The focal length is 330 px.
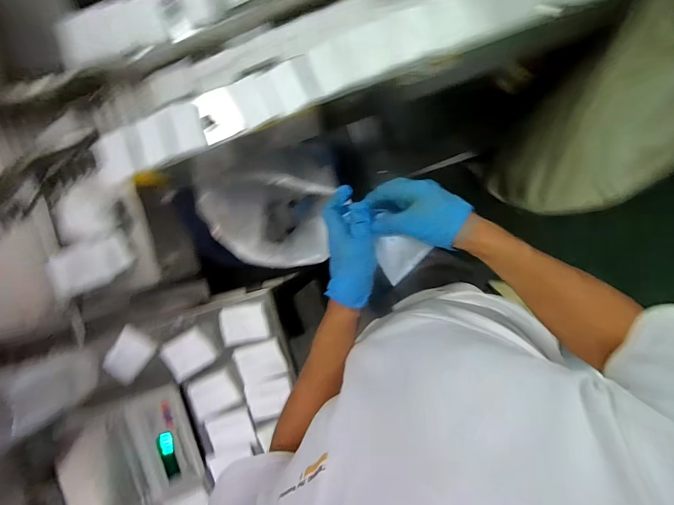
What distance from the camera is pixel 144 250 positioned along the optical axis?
695mm

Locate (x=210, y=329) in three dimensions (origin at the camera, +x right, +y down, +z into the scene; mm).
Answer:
(-248, 150, 645)

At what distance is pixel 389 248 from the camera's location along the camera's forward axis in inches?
18.75

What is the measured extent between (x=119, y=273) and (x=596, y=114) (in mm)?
1204

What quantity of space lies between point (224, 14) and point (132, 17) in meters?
0.174

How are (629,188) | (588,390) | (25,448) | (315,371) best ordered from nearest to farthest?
(588,390) < (315,371) < (25,448) < (629,188)

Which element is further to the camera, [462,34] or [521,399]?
[462,34]

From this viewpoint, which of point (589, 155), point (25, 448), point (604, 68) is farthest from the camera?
point (589, 155)

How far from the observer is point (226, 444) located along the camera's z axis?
0.629m

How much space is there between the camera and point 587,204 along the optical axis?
1.136 metres

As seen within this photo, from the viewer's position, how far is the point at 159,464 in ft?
1.972

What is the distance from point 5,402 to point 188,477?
0.321 m

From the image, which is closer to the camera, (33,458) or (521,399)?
(521,399)

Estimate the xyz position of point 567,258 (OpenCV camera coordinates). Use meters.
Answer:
(0.883, 0.024, 1.267)

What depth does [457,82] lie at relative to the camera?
1.301 m

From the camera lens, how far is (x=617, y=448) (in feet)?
0.629

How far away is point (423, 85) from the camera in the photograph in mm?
1281

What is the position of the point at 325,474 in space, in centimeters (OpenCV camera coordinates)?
(-0.9, 17.1, 25.5)

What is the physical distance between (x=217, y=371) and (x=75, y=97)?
2.068 feet

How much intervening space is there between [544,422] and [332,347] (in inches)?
10.27

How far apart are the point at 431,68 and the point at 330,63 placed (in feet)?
0.590

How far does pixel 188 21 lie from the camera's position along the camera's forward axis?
634 mm

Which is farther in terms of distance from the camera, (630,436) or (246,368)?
(246,368)
